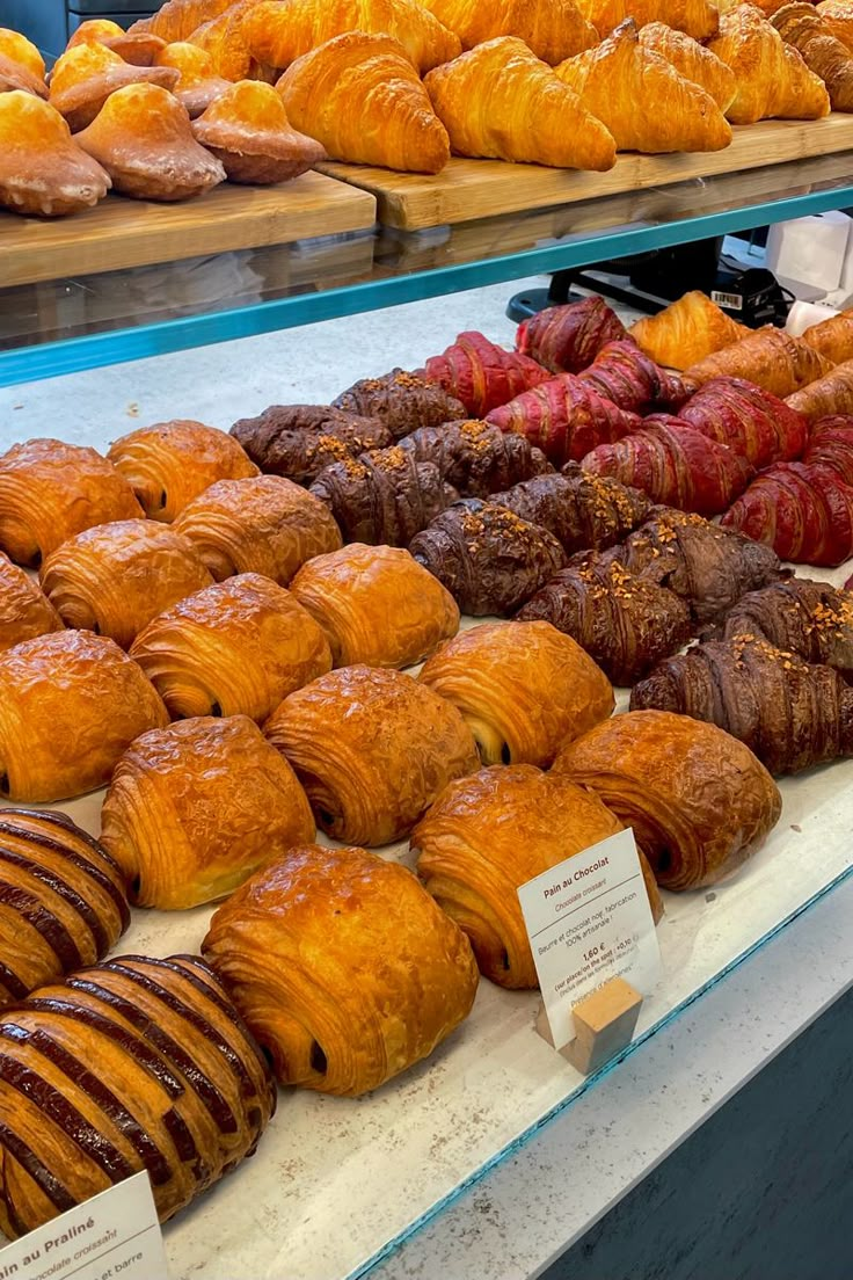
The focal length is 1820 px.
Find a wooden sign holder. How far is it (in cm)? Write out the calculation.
Location: (597, 1025)
Endpoints: (561, 1056), (638, 991)
Size in the image = √((638 − 561)² + (1056 − 991)²) = 101 px
Actual size ≈ 3.8 cm
Depth = focal length × actual size ÷ size in the image = 1820 × 3.8 ÷ 101 = 68.5 cm
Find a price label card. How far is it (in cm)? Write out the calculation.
Location: (589, 928)
Endpoints: (558, 1046), (614, 836)
Size in the image = √((614 − 558)² + (1046 − 836)²) = 217 px
Actual size ≈ 8.2 cm
Depth = focal length × actual size ÷ size in the image = 1820 × 8.2 ÷ 217 = 68.8 cm
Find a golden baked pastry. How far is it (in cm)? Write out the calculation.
Location: (341, 968)
Endpoints: (227, 901), (453, 1030)
Size in the image = √((453 − 227)² + (1030 − 901)²) = 260 px
Actual size ≈ 9.4 cm
Depth = focal length × actual size ÷ size in the image = 1820 × 9.4 ÷ 260 = 65.8 cm
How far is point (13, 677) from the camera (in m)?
0.751
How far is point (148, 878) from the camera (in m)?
0.714
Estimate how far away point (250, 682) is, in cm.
79.8
